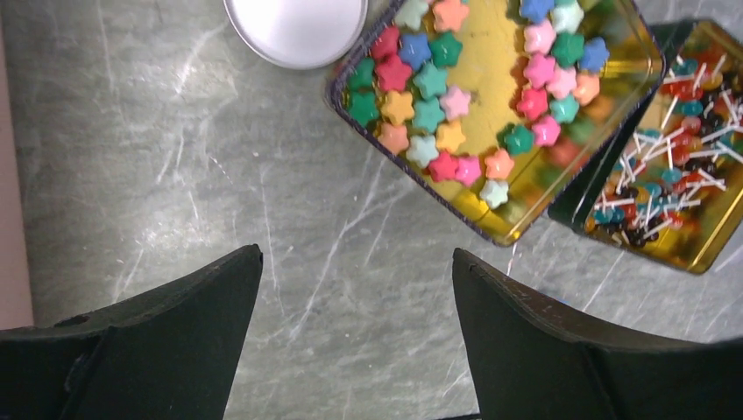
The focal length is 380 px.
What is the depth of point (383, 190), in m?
0.291
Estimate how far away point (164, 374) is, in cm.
8.1
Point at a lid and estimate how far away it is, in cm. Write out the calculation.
Pixel: (300, 32)
Edge pixels: (239, 34), (359, 34)
Size in the image = 359 - 239 = 120 px
True size: about 7.5 cm
Distance = focal length * true size / size in the image = 380 * 7.5 / 120 = 23.8 cm
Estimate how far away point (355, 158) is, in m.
0.277
